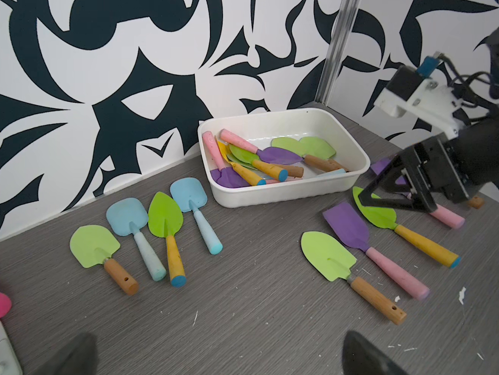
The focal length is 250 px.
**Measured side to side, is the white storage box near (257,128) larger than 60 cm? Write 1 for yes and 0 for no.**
0

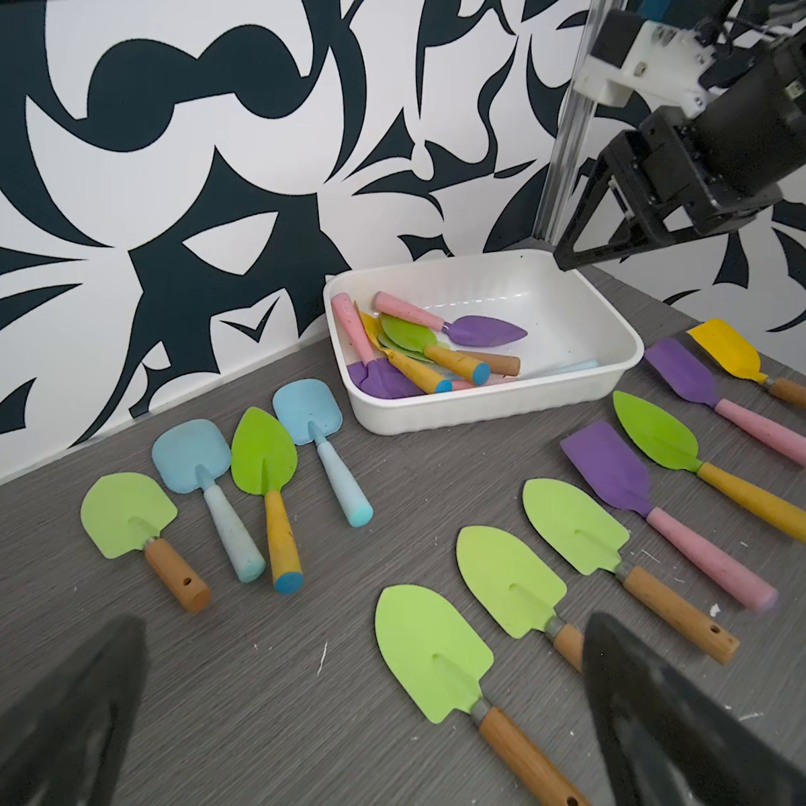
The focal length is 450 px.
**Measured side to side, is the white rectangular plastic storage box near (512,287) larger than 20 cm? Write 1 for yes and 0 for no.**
1

